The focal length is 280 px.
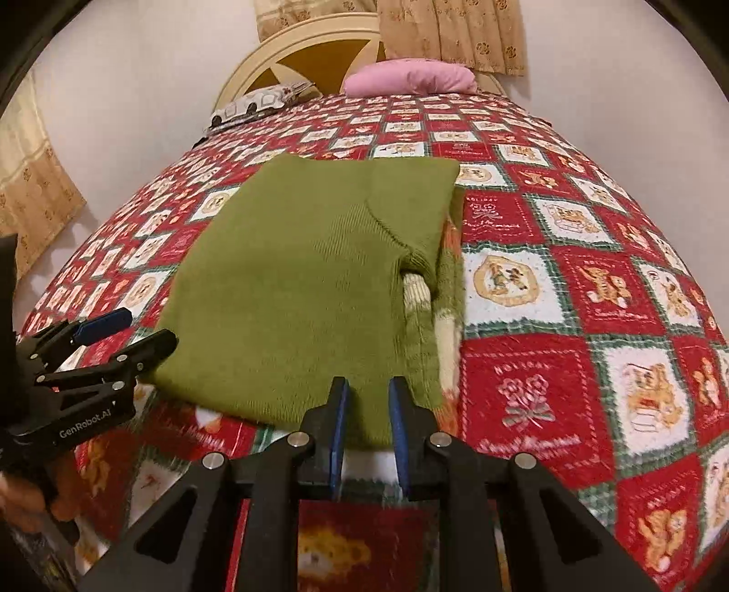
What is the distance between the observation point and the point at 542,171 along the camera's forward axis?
29.4 centimetres

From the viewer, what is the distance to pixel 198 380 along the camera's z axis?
14.0 cm

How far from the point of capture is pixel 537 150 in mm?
333

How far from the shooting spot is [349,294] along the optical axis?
14.6 cm

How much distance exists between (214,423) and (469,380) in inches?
5.67

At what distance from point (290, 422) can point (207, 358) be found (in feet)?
0.22

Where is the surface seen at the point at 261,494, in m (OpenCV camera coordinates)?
(-0.025, 0.043, 0.053)

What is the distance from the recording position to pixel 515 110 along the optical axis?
2.141 ft

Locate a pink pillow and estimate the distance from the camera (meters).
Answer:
(410, 78), 0.787 meters

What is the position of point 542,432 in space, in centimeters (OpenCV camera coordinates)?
(8.5, 5.8, 10.9)

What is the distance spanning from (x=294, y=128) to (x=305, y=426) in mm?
802

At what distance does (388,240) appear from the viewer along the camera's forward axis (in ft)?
0.52

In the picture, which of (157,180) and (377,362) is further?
(157,180)

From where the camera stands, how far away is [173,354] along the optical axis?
0.495 feet

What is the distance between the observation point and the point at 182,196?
45.6cm

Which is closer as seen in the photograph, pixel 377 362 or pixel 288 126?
pixel 377 362

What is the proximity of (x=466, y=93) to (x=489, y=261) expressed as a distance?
1.05m

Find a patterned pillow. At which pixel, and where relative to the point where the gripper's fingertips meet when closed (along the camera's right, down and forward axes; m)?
(260, 103), offset (-0.529, -1.067, 0.889)
